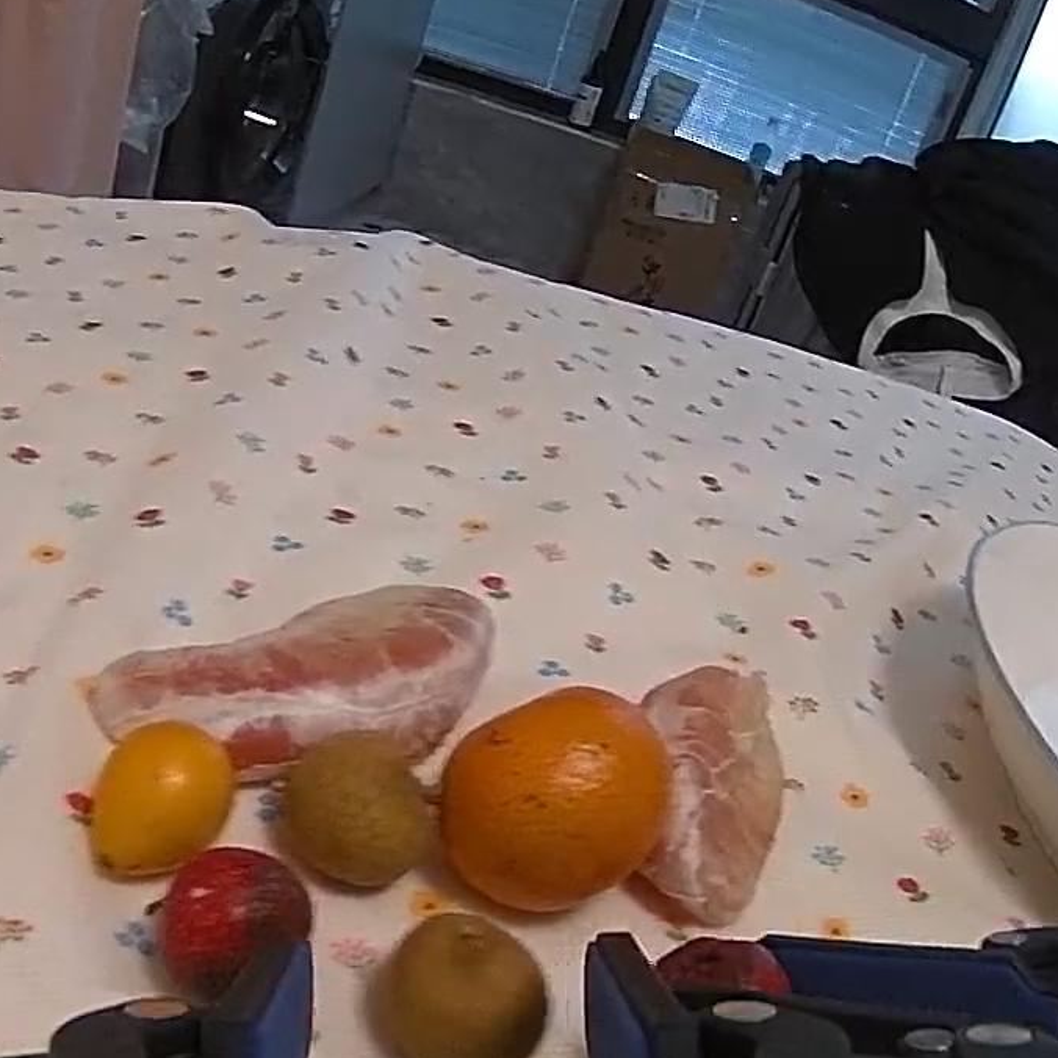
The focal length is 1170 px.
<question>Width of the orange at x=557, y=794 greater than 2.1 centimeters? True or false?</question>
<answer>True.</answer>
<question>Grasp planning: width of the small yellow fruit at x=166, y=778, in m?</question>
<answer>0.024 meters.</answer>
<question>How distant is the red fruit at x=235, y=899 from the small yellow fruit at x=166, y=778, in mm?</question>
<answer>30 millimeters.</answer>
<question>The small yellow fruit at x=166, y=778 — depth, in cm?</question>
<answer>19.6 centimeters.</answer>
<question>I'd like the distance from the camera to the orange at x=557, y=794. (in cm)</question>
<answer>20.2 centimeters.</answer>
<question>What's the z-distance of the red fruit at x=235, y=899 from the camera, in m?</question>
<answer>0.177 meters.</answer>
